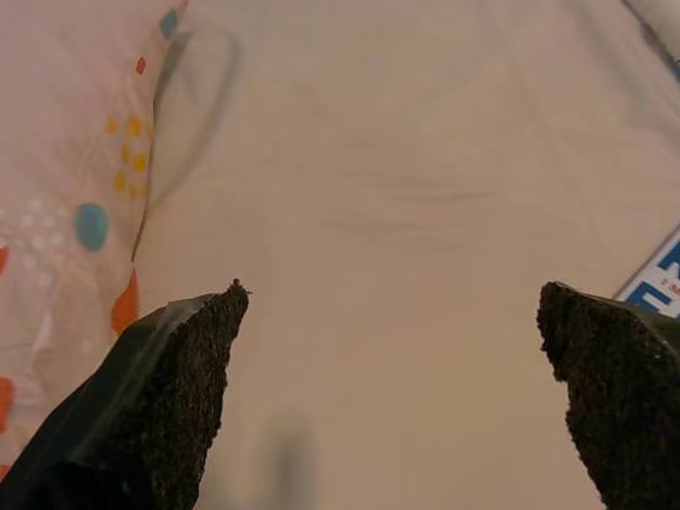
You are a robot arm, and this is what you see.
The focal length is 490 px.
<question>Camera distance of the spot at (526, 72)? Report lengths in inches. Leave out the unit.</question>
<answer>20.9</answer>
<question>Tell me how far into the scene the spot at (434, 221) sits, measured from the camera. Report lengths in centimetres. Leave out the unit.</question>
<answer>41.9</answer>
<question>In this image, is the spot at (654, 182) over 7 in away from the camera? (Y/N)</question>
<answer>Y</answer>
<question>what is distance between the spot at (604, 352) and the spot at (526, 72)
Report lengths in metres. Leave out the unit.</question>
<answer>0.522</answer>
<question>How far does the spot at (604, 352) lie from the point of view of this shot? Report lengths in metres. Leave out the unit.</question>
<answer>0.083</answer>
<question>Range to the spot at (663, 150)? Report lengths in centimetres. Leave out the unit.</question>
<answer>46.6</answer>
